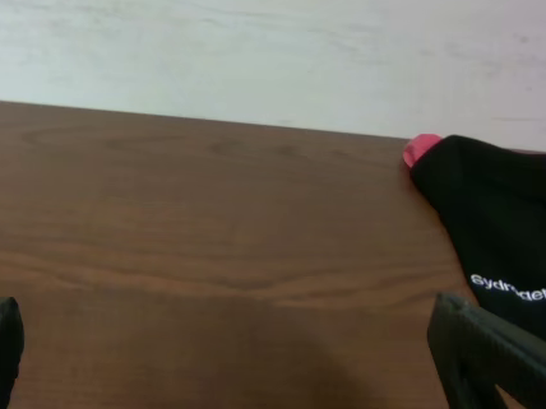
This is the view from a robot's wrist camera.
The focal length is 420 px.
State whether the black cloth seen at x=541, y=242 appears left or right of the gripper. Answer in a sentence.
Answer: To grasp the black cloth seen at x=541, y=242, the jaws have to slide right.
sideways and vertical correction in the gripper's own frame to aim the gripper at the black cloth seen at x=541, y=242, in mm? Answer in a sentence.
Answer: The in-plane displacement from the gripper axis to the black cloth seen at x=541, y=242 amounts to 302 mm right and 147 mm down.
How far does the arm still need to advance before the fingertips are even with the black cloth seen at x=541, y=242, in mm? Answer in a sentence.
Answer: Along the tool axis, the black cloth seen at x=541, y=242 sits beyond the tool tip by 260 mm.
